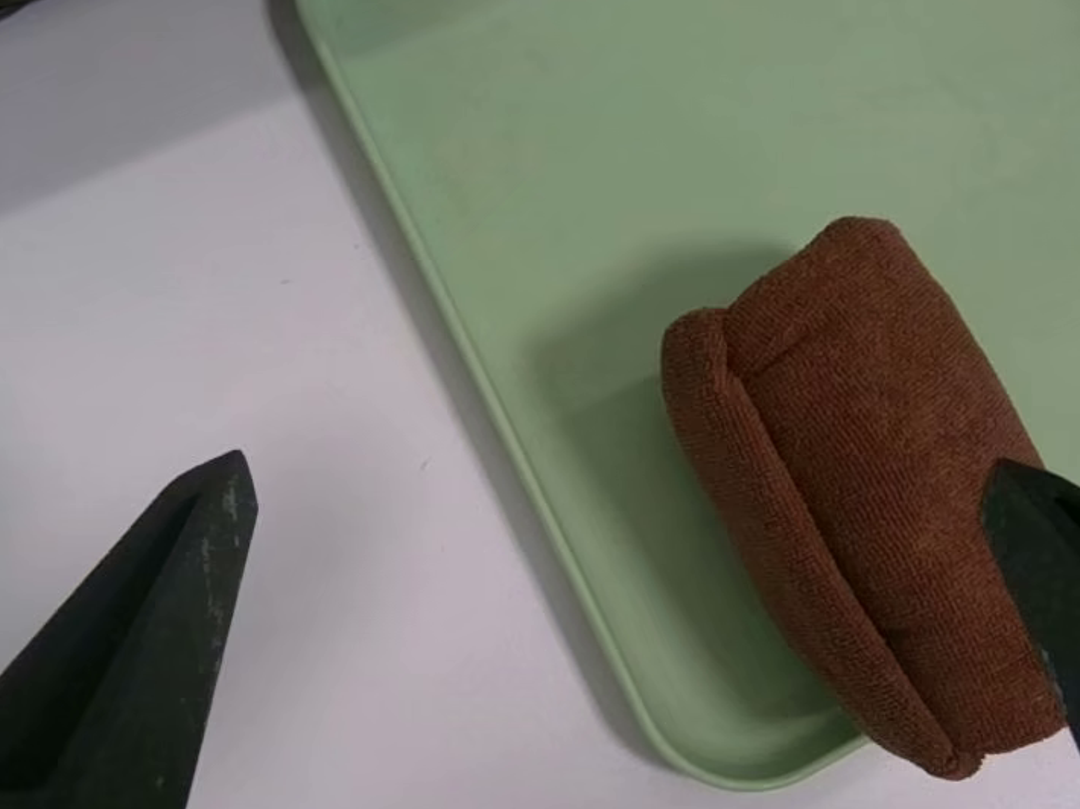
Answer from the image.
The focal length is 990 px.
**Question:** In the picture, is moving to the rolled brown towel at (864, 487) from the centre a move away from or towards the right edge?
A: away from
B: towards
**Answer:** B

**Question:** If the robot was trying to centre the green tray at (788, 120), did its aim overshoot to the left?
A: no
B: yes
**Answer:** B

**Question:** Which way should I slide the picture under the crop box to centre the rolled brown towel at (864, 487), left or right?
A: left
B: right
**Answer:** A

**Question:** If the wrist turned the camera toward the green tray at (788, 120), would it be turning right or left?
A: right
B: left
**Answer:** A

